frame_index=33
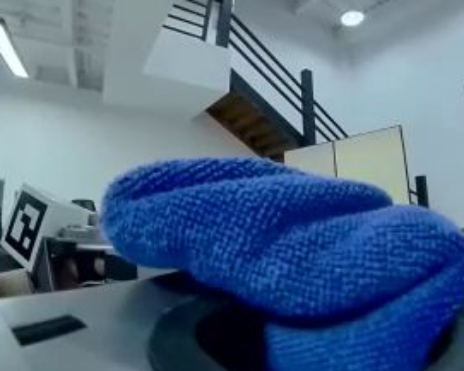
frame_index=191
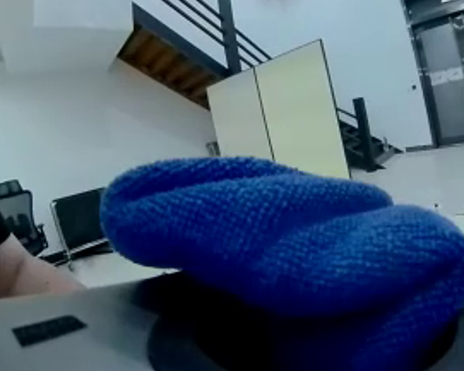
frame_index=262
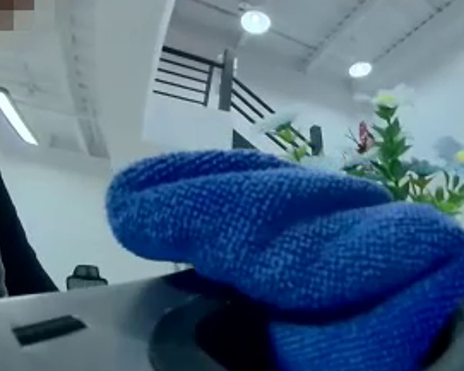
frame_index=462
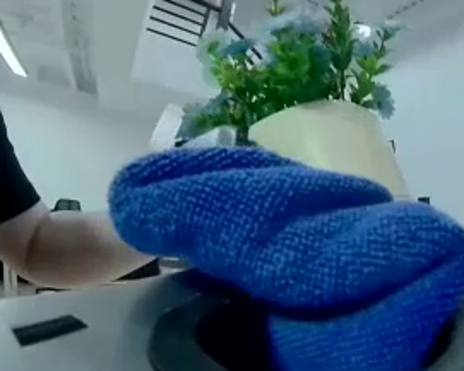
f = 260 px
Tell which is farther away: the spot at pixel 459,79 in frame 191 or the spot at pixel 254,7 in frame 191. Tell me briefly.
The spot at pixel 254,7 in frame 191 lies farther out.
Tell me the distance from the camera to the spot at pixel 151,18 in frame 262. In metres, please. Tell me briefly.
1.42 m from the camera.
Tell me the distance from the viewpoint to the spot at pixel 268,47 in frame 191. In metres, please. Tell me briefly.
Approximately 5.70 m.
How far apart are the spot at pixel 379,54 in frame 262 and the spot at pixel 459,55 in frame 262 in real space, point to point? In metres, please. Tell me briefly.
About 2.32 m apart.
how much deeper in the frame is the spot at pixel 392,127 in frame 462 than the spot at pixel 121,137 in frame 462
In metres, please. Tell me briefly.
0.97 m farther.
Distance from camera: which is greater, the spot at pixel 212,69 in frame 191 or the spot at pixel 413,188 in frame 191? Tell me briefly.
That's the spot at pixel 212,69 in frame 191.
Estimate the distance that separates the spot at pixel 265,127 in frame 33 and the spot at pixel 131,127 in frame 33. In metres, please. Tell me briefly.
They're about 2.14 m apart.
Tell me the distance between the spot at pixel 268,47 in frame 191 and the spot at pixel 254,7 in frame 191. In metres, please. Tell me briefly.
That's roughly 1.05 m.
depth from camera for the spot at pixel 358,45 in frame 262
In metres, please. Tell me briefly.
5.37 m.
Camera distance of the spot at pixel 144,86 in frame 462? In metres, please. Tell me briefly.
It's about 3.10 m away.
